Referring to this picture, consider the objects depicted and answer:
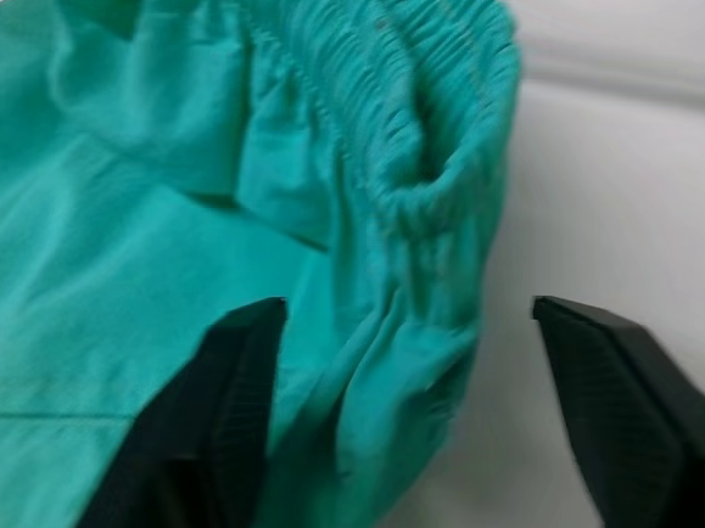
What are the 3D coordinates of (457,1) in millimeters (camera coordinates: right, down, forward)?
(21, -52, 94)

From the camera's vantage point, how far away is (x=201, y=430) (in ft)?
0.202

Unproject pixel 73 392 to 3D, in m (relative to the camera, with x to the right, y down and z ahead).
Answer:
(-0.072, 0.033, 0.125)

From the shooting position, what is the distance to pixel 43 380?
0.126 m

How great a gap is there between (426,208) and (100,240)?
118 mm

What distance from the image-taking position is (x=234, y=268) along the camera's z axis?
139 mm

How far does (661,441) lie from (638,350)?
0.046 feet

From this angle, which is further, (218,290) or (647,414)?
(218,290)

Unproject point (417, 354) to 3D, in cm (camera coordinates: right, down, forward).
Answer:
(1.0, 1.4, 7.7)

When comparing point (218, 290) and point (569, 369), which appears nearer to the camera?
point (569, 369)

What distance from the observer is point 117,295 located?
0.459 ft

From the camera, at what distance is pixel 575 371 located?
0.274 feet

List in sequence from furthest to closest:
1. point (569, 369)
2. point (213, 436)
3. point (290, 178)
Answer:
point (290, 178) > point (569, 369) > point (213, 436)

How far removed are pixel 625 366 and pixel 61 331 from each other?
13.7 cm

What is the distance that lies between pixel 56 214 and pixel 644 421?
16.8 cm

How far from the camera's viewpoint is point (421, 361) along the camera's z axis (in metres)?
0.076

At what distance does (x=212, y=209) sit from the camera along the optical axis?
148mm

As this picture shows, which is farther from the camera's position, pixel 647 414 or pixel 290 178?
pixel 290 178

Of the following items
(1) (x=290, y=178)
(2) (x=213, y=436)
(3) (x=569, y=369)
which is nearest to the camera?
(2) (x=213, y=436)

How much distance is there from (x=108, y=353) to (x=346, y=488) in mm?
82

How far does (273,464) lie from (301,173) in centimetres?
7.2

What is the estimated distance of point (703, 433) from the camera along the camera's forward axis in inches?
2.35

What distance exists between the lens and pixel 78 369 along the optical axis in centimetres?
12.8
